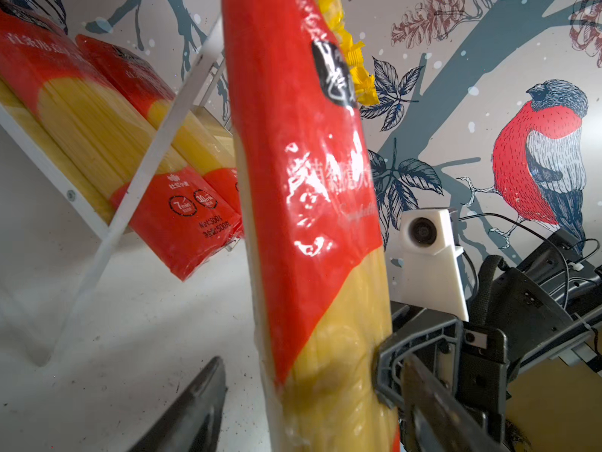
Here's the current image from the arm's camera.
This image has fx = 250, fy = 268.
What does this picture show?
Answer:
It shows packets of long dried pasta near robot grippers, in front of a wall with a bird and branch pattern.
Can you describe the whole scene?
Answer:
A robot gripper is close to a red and yellow packet of spaghetti standing in the foreground, with more similar packets lying on a rack to the left. Another robot gripper with a white camera housing is on the right. The wall behind is decorated with branches, leaves and a red-breasted bird.
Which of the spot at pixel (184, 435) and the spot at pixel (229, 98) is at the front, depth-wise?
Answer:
the spot at pixel (184, 435)
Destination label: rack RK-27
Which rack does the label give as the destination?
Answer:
The label gives rack RK-27.
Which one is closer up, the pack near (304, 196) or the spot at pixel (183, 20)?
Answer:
the pack near (304, 196)
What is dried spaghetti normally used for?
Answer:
It is boiled and eaten as part of a meal.
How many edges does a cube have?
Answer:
A cube has twelve edges.
